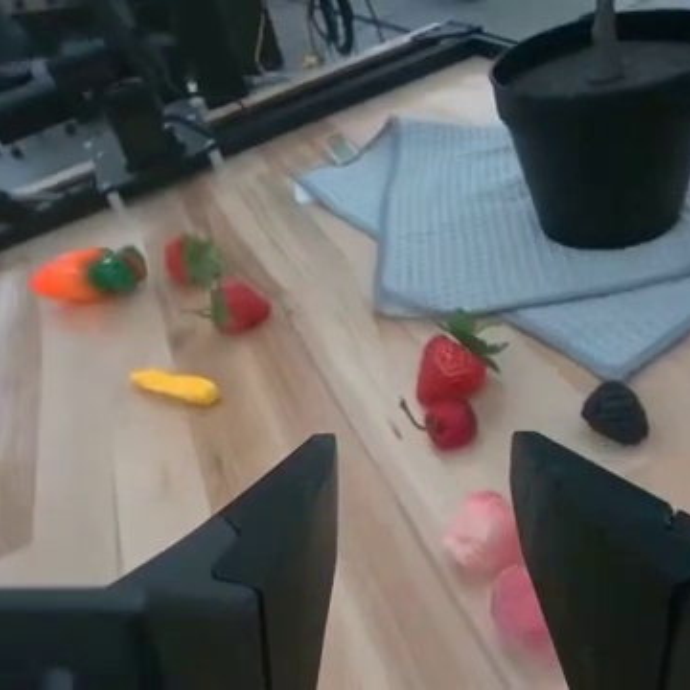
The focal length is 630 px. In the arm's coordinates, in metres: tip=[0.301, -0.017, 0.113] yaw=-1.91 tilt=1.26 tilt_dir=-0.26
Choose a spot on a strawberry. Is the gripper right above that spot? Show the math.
Strawberry: pixel (455, 363)
Spot straight below the gripper: below the image
Error right in the image ≈ 0.006 m
Error up in the image ≈ 0.145 m
Image right, in the arm's axes = (cos(yaw), sin(yaw)) = (cos(-1.91), sin(-1.91)) = (-0.333, -0.943)
Image up, in the arm's axes = (-sin(yaw), cos(yaw)) = (0.943, -0.333)
Move = error right × image right + error up × image up = 0.006 × (-0.333, -0.943) + 0.145 × (0.943, -0.333) = (0.135, -0.054) m
New position = tip + move = (0.301, -0.017) + (0.135, -0.054) = (0.436, -0.071) m
Length of the move = √(0.135² + (-0.054)²) = 0.145 m
Lined up (within 0.02 m)? 0.145 ≥ 0.02, so no
